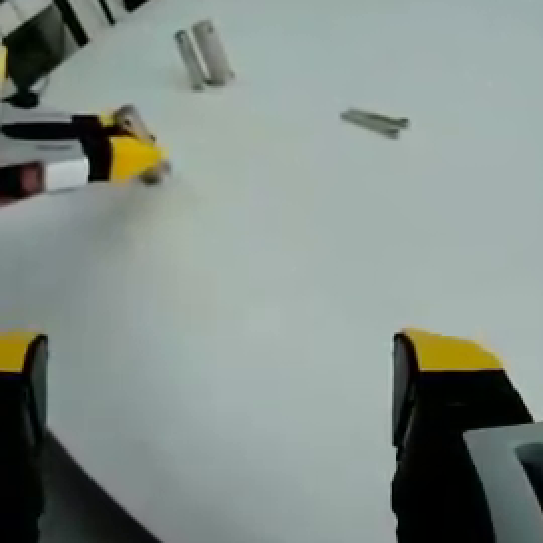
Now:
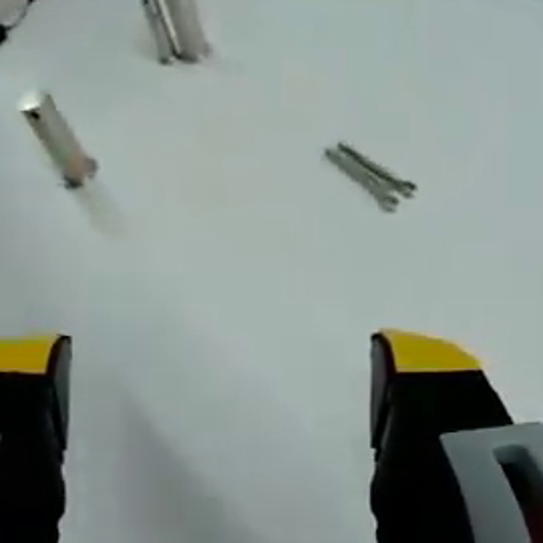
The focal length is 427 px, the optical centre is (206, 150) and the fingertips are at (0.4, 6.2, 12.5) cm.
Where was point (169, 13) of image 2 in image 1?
[200, 48]
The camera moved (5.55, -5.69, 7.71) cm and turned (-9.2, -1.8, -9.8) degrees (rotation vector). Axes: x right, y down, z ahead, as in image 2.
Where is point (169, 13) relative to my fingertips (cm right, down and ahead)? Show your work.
Same point in image 1: (200, 48)
Lens distortion: small
Without the rotation = (200, 48) rotated by (9.2, 1.8, 9.8) degrees = (238, -26)
Shift in x = 238 - 169 = 69 px
Pixels from centre = 238 - 206 = 32 px
Depth = (focal length * move right - pixels from centre * move ahead) / shift = (427 * 5.55 - 32 * 7.71) / 69 = (2369.85 - 246.72) / 69 = 2123.13 / 69 = 30.8 cm
Right of the camera: about -2.8 cm
Down from the camera: about -10.3 cm
From the fingertips = (right, down, depth) - fingertips = (-2.8, -10.3, 30.8) - (0.4, 6.2, 12.5) = (-3.2, -16.5, 18.3) cm
If I closed now, would that point be between the fingertips? no
